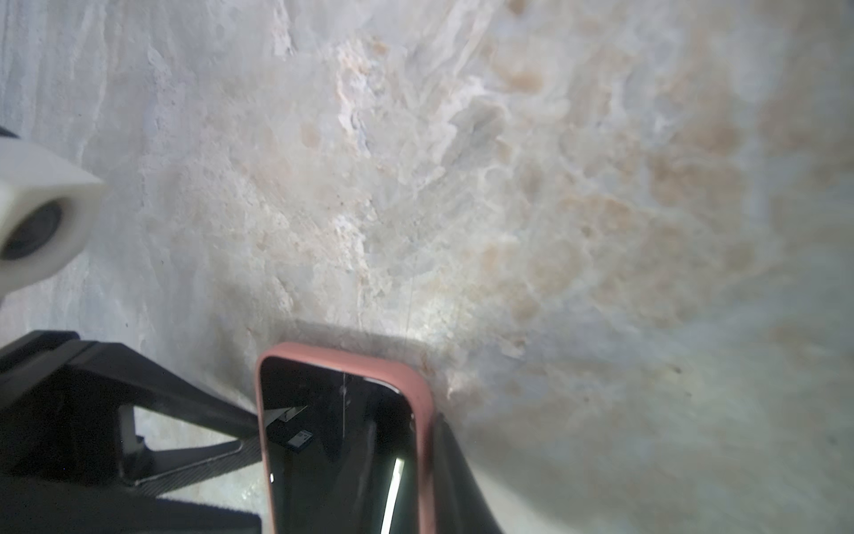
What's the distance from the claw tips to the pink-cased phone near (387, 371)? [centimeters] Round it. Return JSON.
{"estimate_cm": 2}
